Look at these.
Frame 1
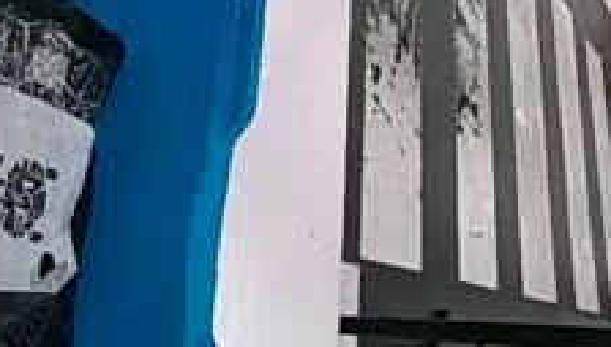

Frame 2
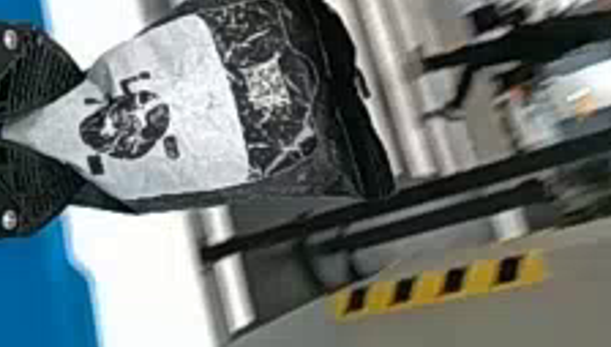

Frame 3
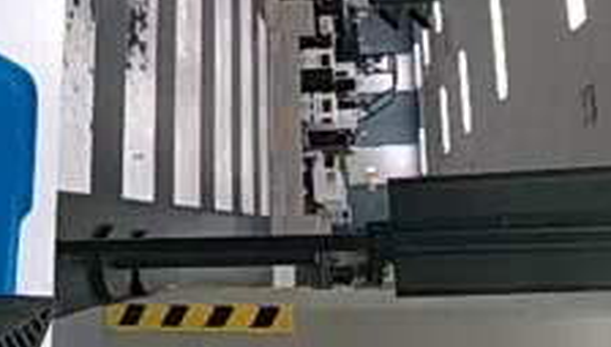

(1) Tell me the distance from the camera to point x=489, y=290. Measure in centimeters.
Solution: About 173 cm.
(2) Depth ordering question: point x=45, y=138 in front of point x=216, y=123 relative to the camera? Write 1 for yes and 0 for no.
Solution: 1
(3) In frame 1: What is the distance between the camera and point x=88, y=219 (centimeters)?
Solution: About 23 cm.
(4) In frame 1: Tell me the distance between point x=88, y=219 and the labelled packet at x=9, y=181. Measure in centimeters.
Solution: About 5 cm.
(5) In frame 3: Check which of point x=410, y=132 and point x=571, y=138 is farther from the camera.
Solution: Point x=410, y=132.
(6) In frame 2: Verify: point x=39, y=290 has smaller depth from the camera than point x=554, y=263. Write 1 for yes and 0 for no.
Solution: 1
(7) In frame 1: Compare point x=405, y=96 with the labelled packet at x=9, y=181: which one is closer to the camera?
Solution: The labelled packet at x=9, y=181.
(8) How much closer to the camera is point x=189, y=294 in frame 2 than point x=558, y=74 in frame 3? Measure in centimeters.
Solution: 455 cm.
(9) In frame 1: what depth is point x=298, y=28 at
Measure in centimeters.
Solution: About 39 cm.
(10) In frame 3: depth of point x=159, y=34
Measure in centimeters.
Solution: About 317 cm.
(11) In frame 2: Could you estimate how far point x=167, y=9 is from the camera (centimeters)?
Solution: About 190 cm.
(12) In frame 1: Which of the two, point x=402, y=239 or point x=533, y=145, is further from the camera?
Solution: Point x=533, y=145.
